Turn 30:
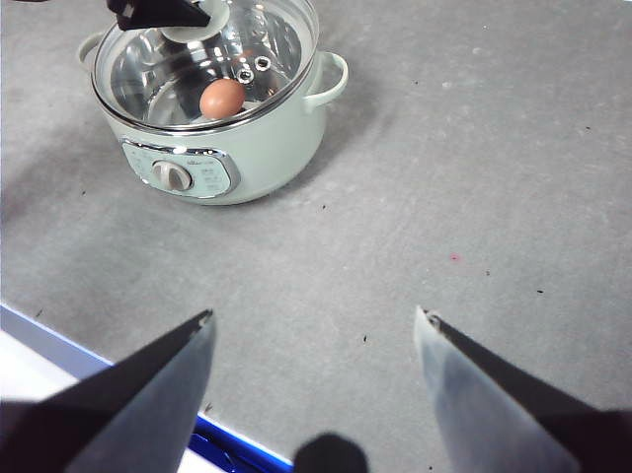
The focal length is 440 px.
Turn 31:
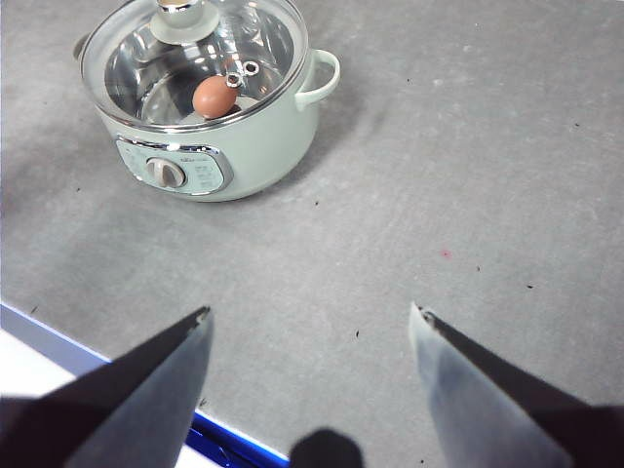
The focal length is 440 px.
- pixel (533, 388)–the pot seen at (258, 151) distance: 397 mm
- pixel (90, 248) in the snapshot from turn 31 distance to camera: 502 mm
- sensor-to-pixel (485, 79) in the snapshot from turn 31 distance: 601 mm
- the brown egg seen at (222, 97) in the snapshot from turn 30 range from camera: 497 mm
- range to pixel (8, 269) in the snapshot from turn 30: 499 mm
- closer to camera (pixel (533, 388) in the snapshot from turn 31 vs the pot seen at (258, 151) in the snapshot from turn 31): pixel (533, 388) in the snapshot from turn 31
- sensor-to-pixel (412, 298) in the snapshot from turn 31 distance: 454 mm
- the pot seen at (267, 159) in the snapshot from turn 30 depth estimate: 460 mm
